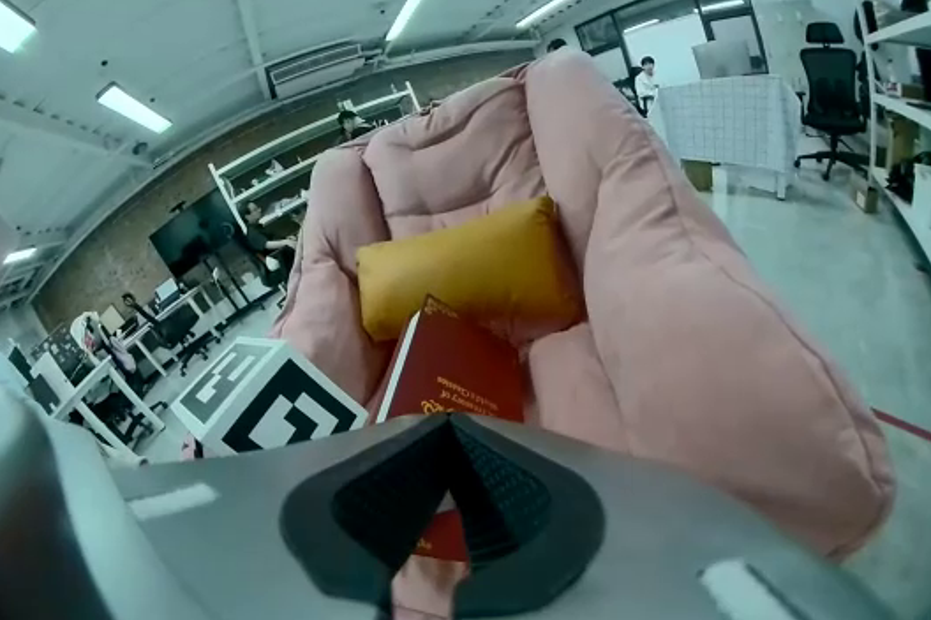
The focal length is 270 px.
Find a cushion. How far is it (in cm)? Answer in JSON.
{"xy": [499, 268], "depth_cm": 37.1}
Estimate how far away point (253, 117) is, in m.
2.891
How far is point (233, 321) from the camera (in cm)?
314.8
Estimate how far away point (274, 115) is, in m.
3.064
